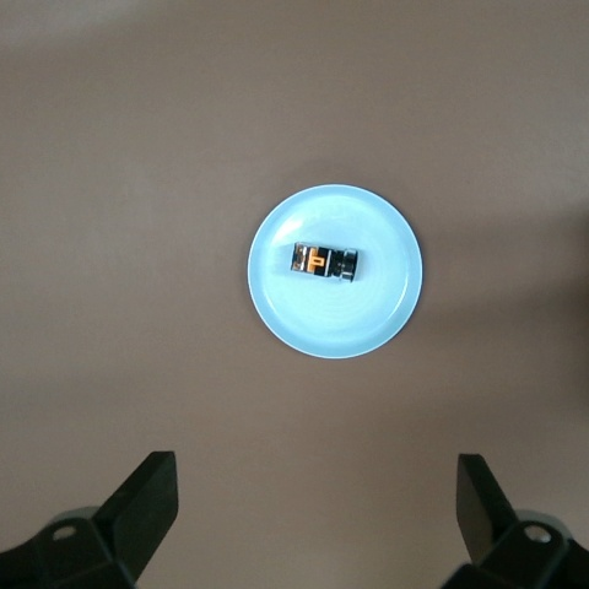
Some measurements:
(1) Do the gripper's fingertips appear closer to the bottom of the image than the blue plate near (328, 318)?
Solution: yes
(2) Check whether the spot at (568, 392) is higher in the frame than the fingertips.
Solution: yes
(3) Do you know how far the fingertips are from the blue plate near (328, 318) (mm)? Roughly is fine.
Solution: 362 mm
